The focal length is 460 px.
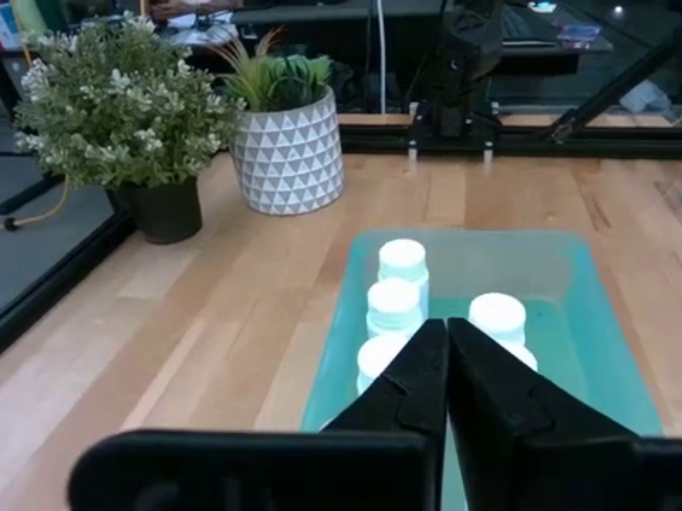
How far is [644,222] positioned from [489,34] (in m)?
0.293

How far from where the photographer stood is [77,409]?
1.179 ft

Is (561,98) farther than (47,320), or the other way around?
(561,98)

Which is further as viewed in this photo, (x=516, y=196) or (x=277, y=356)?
(x=516, y=196)

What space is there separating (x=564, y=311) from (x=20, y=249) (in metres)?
2.663

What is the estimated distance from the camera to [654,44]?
20.92 inches

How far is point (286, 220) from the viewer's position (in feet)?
1.835

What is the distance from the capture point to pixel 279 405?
0.340 meters

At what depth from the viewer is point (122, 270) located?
506mm

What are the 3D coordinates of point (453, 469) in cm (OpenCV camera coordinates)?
(7.2, 13.5, 28.2)

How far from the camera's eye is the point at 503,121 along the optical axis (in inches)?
28.08

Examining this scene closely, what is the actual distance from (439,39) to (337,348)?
46.1cm

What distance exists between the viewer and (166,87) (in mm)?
429

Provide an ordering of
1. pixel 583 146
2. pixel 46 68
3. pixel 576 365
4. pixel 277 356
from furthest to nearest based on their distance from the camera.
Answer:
pixel 583 146 → pixel 46 68 → pixel 277 356 → pixel 576 365

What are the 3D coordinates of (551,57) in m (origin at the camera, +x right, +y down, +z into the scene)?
(0.446, -0.420, 0.930)

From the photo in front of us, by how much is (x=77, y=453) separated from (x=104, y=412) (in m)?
0.033

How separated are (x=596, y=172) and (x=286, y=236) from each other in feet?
1.382

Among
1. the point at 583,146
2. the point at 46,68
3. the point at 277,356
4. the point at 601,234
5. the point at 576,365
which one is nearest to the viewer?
the point at 576,365

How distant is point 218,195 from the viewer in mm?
633

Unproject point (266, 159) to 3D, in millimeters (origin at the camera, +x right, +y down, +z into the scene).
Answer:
(-82, -107, 525)

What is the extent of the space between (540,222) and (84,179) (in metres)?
0.464

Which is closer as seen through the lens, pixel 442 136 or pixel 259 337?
pixel 259 337

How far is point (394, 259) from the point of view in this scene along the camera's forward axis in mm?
351
